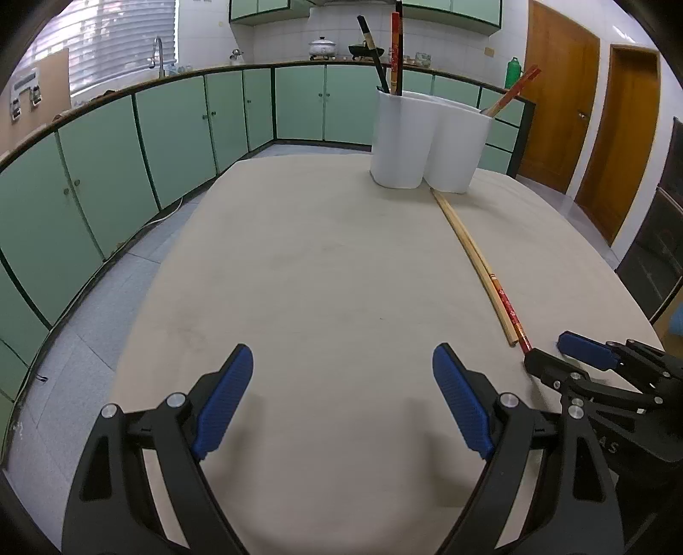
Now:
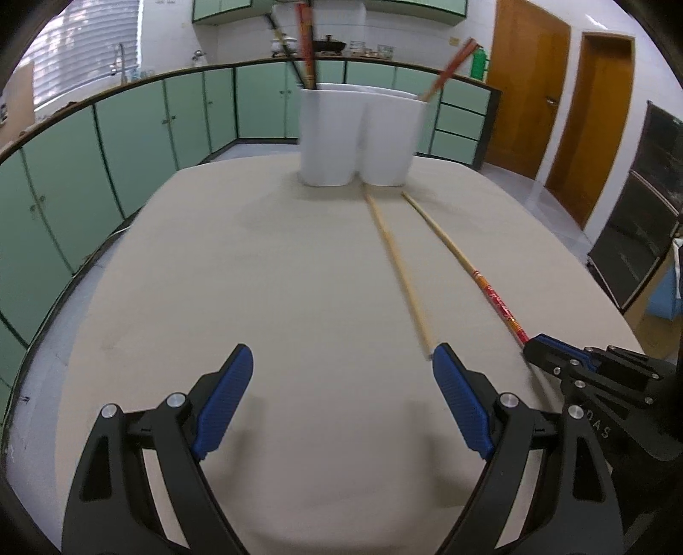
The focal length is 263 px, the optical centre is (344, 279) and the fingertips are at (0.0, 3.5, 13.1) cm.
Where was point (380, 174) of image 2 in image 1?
[446, 181]
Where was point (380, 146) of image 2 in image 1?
[449, 155]
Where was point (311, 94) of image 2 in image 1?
[393, 100]
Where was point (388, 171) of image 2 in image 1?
[453, 178]
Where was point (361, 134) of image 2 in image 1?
[433, 142]
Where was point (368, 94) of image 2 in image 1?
[441, 105]
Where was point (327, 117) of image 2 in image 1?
[406, 123]
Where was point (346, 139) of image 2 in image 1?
[421, 146]
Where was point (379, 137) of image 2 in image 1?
[448, 146]
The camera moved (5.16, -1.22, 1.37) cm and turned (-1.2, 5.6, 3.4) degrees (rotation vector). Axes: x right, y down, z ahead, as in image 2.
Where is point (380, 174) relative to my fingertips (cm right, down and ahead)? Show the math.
In image 1: (446, 181)
Lens distortion: too large to triangulate
Depth by eye ≈ 30.6 cm
Right of the camera ≈ 4.5 cm
Down from the camera ≈ -13.0 cm
From the fingertips = (right, down, depth) − fingertips = (4.5, -13.0, 30.6) − (0.0, 3.5, 13.1) = (4.5, -16.5, 17.5) cm
Would the fingertips close on that exact spot? no
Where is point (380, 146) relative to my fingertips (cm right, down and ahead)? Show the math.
In image 1: (449, 155)
Lens distortion: too large to triangulate
Depth by eye ≈ 27.7 cm
Right of the camera ≈ 4.3 cm
Down from the camera ≈ -15.6 cm
From the fingertips = (right, down, depth) − fingertips = (4.3, -15.6, 27.7) − (0.0, 3.5, 13.1) = (4.3, -19.1, 14.6) cm
Would the fingertips close on that exact spot? no
